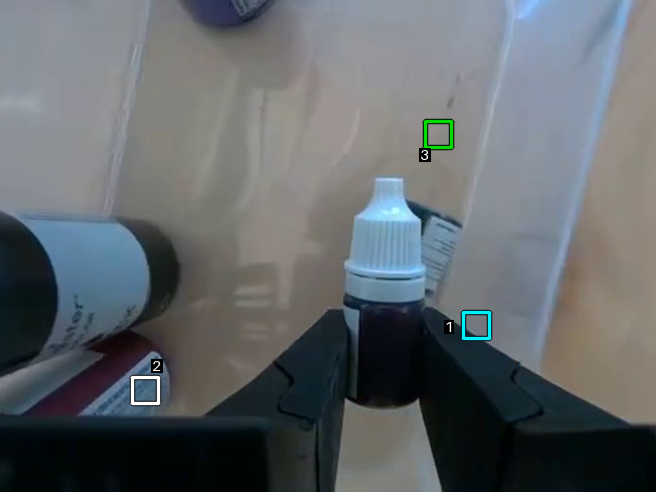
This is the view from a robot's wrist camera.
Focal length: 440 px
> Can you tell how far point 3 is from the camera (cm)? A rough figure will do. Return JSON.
{"value_cm": 15}
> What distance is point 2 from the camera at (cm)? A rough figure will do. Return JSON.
{"value_cm": 13}
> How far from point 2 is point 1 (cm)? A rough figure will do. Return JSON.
{"value_cm": 11}
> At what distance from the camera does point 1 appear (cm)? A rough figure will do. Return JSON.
{"value_cm": 15}
